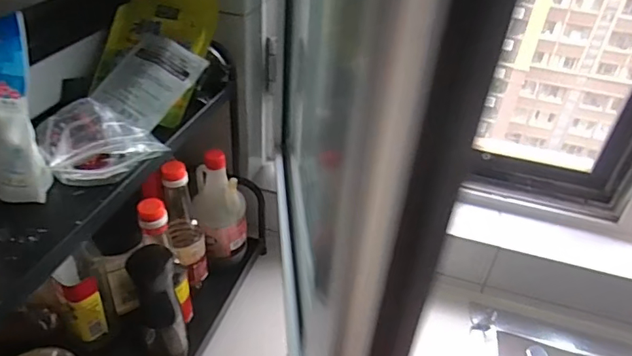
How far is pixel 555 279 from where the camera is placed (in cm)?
82.9

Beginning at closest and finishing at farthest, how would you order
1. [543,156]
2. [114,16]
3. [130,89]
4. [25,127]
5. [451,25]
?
1. [451,25]
2. [25,127]
3. [130,89]
4. [114,16]
5. [543,156]

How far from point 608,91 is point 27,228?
84.3 cm

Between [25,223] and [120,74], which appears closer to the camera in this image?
[25,223]

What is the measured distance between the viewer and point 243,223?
791 mm

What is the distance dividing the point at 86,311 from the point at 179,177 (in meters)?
0.219

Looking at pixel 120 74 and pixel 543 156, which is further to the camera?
pixel 543 156

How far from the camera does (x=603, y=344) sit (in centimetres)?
82.9

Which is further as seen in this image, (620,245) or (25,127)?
(620,245)

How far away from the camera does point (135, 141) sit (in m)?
0.565

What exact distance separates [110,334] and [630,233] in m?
0.863

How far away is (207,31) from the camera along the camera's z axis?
2.174 feet

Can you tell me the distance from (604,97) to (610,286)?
0.308 metres

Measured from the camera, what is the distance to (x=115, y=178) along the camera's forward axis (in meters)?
0.549

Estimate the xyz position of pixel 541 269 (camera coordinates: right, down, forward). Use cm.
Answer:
(38.1, 15.5, 83.0)

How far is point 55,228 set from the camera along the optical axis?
0.495m

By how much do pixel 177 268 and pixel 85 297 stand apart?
0.399 feet

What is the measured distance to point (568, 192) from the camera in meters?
0.897

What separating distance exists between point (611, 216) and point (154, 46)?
80.2 cm

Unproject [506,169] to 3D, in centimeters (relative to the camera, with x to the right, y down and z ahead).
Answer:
(35.8, -1.5, 92.6)

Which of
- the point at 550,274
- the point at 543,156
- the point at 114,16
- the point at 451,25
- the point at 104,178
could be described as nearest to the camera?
the point at 451,25

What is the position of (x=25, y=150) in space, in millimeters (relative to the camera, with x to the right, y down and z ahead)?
(-285, -27, 482)

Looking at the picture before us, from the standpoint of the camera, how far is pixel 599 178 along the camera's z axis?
870mm
